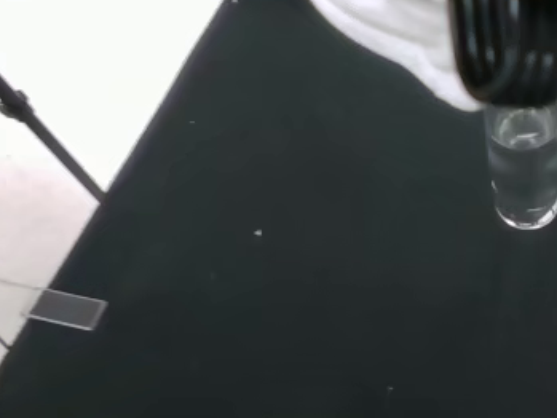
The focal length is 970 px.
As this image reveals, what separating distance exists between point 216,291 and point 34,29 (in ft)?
4.972

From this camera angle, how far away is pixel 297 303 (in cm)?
49.9

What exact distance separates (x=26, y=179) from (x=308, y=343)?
129.0 centimetres

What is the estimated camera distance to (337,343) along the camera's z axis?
0.478 meters

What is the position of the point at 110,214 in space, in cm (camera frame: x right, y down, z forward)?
(-9.6, 0.3, 57.6)

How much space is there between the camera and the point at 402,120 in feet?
1.797

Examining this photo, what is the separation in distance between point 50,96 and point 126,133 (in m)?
0.201

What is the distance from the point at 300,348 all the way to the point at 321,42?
21.3 cm

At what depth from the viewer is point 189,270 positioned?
53.4 centimetres

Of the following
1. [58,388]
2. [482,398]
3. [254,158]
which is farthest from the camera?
[254,158]

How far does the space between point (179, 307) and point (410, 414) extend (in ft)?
0.467

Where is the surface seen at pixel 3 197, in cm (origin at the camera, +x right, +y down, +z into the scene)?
(-45.4, -2.0, 168.5)

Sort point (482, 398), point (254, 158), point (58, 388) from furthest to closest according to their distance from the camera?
point (254, 158)
point (58, 388)
point (482, 398)

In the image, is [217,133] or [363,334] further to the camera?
[217,133]

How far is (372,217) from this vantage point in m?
0.515

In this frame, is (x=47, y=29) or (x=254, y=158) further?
(x=47, y=29)

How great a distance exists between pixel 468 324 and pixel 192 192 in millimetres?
187

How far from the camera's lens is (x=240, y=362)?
490 mm

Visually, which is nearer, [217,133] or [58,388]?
[58,388]

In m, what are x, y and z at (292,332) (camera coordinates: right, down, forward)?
(0.007, 0.062, 0.490)

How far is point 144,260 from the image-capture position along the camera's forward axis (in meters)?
0.547

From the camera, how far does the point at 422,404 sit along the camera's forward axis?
445 millimetres

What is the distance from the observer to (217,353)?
49.7 centimetres
